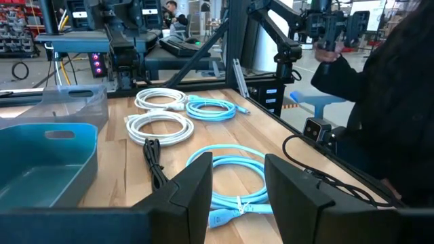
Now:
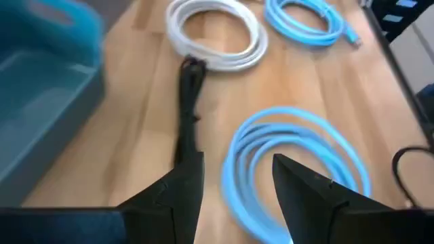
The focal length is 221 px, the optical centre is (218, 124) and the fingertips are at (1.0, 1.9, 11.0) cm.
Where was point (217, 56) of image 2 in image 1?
[165, 137]
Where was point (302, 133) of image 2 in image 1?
[230, 156]
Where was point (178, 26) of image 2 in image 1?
[136, 129]
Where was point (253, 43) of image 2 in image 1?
[184, 126]
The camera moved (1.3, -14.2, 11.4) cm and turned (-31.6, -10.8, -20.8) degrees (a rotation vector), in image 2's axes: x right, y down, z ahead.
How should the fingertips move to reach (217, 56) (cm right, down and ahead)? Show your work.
In image 1: (165, 137)
Lens distortion: small
Without the rotation = (165, 137) rotated by (31.6, 10.8, 20.8) degrees = (226, -6)
Shift in y = -6 − 56 = -62 px
Pixels from centre = -6 − 124 = -130 px
Depth = (focal length × move down − pixels from centre × move ahead) ÷ shift = (221 × (-14.2) − (-130) × 11.4) ÷ (-62) = (-3138.2 − (-1482)) ÷ (-62) = -1656.2 ÷ (-62) = 26.7 cm
Right of the camera = (x − centre x) × depth ÷ focal length = (217 − 218) × 26.7 ÷ 221 = -0.1 cm
Down from the camera = (y − centre y) × depth ÷ focal length = (56 − 124) × 26.7 ÷ 221 = -8.2 cm
Offset = (right, down, depth) − fingertips = (-0.1, -8.2, 26.7) − (1.0, 1.9, 11.0) = (-1.1, -10.1, 15.7) cm
Between the fingers? no
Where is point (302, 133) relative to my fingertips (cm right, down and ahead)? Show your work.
In image 1: (230, 156)
Lens distortion: small
Without the rotation = (230, 156) rotated by (31.6, 10.8, 20.8) degrees = (286, 41)
Shift in y = 41 − 133 = -92 px
Pixels from centre = 41 − 124 = -83 px
Depth = (focal length × move down − pixels from centre × move ahead) ÷ shift = (221 × (-14.2) − (-83) × 11.4) ÷ (-92) = (-3138.2 − (-946.2)) ÷ (-92) = -2192 ÷ (-92) = 23.8 cm
Right of the camera = (x − centre x) × depth ÷ focal length = (302 − 218) × 23.8 ÷ 221 = 9.0 cm
Down from the camera = (y − centre y) × depth ÷ focal length = (133 − 124) × 23.8 ÷ 221 = 1.0 cm
Offset = (right, down, depth) − fingertips = (9.0, 1.0, 23.8) − (1.0, 1.9, 11.0) = (8.0, -0.9, 12.8) cm
Between the fingers? no
